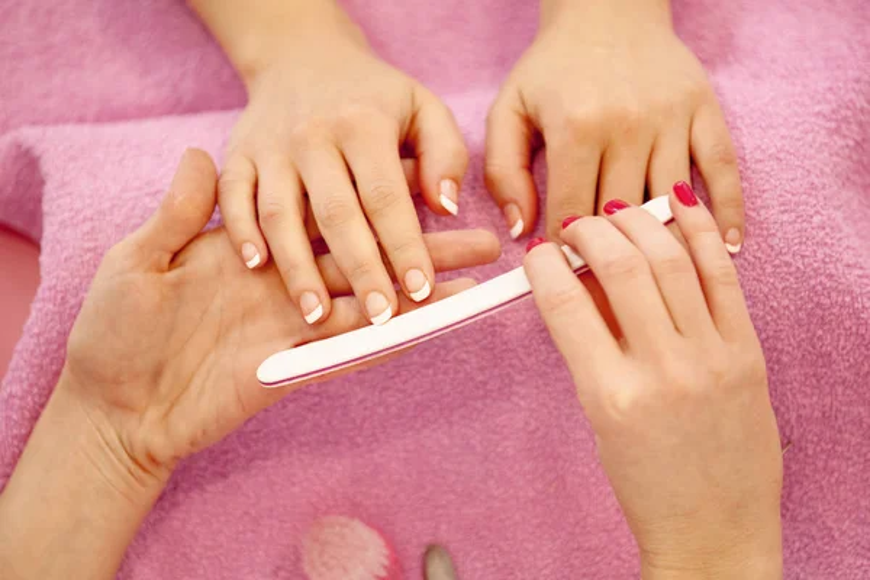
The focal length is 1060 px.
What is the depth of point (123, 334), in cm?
42.6
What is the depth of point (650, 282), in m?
0.376
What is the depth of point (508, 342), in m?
0.452
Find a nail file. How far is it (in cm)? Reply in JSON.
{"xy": [413, 324], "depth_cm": 40.5}
